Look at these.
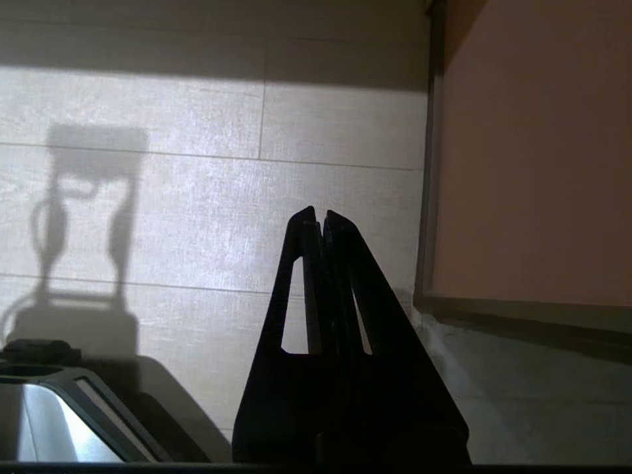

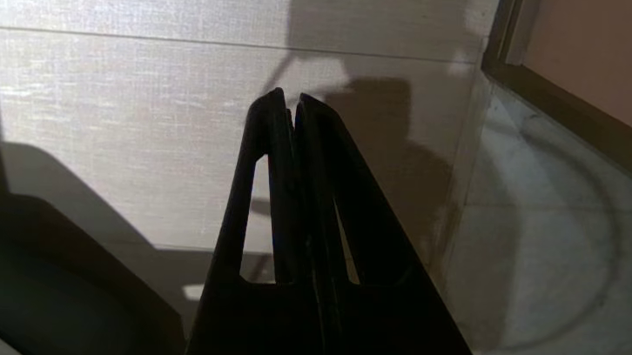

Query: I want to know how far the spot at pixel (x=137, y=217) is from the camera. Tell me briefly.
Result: About 20.0 inches.
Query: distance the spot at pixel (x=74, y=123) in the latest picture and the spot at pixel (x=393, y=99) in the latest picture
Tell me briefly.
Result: Best guess: 10.7 inches.
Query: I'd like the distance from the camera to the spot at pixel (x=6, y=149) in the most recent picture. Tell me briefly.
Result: The spot at pixel (x=6, y=149) in the most recent picture sits about 18.4 inches away.
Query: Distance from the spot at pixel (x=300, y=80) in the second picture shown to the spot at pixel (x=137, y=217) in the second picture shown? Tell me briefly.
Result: The distance is about 7.8 inches.
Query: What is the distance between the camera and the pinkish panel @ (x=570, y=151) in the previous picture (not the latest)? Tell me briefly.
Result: Maybe 13.2 inches.
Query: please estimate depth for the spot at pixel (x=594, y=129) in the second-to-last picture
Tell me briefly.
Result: That's 12.3 inches.
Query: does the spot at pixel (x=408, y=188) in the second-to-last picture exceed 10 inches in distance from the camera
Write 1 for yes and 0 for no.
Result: 1
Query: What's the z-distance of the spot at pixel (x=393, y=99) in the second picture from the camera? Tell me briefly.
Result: Roughly 18.8 inches from the viewpoint.
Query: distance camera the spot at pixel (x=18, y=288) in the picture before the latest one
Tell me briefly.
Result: I'd say 23.2 inches.
